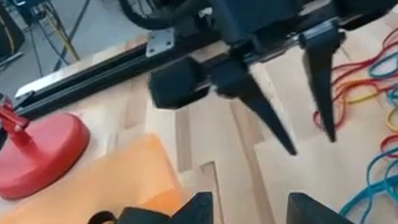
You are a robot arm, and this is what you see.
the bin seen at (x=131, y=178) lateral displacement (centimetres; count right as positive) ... -10.5
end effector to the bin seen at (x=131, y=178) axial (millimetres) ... 310
